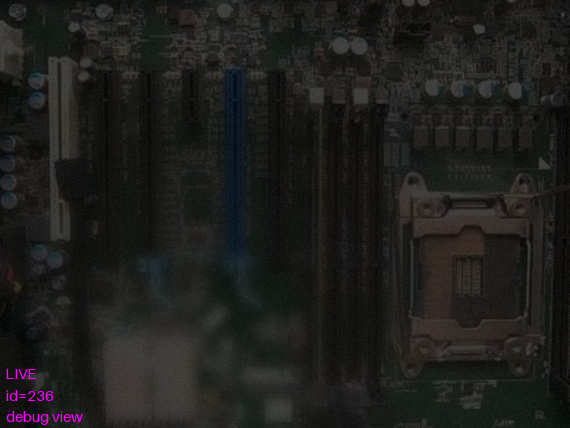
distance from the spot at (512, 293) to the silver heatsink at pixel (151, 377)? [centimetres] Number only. 18.4
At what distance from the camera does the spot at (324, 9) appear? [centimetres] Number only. 28.2
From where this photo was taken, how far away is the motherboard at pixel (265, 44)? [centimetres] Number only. 28.3
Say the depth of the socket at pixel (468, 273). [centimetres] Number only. 28.8
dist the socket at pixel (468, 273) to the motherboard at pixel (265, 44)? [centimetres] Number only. 15.2
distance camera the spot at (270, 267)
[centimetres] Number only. 28.9
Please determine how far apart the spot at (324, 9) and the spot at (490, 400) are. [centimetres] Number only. 21.5
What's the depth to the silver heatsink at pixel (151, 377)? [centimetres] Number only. 28.4
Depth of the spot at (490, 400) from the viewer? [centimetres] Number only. 29.4
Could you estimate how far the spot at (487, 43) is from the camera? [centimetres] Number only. 28.5
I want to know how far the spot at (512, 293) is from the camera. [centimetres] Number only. 28.9
